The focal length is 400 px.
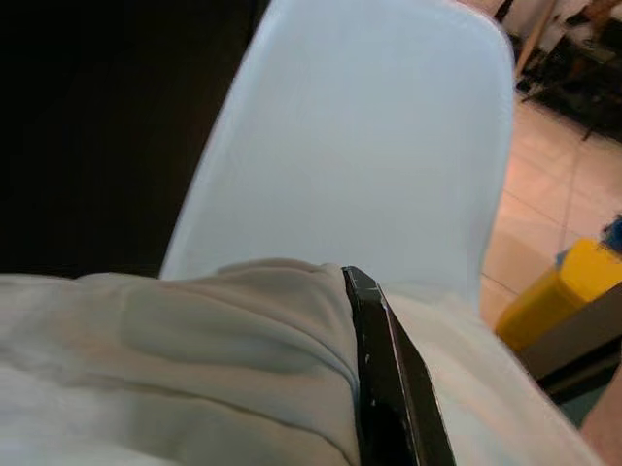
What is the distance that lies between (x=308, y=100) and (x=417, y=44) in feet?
0.427

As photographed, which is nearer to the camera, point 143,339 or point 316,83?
point 143,339

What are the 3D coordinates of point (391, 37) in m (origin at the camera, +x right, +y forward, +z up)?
(0.081, 0.420, 0.207)

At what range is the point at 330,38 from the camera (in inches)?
16.33

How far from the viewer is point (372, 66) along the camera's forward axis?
1.415ft

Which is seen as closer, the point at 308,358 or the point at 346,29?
the point at 308,358

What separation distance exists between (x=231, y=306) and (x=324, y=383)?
1.04 inches

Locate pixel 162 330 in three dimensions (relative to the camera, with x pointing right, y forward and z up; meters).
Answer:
(-0.034, 0.087, -0.022)

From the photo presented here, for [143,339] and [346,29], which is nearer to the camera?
[143,339]

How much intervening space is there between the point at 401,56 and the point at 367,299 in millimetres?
405

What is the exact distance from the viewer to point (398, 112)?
0.446 meters

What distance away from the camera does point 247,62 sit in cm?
39.0

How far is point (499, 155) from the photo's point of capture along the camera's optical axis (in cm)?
44.7

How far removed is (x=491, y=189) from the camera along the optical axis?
0.467 metres

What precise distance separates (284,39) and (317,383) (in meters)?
0.395

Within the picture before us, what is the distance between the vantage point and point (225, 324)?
0.270ft

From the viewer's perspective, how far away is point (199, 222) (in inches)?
16.96

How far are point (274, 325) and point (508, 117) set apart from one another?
439 mm

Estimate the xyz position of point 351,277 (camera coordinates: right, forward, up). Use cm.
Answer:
(0.9, 9.9, -1.1)

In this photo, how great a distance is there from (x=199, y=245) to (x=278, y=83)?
0.195 m

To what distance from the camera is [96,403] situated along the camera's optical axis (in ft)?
0.262
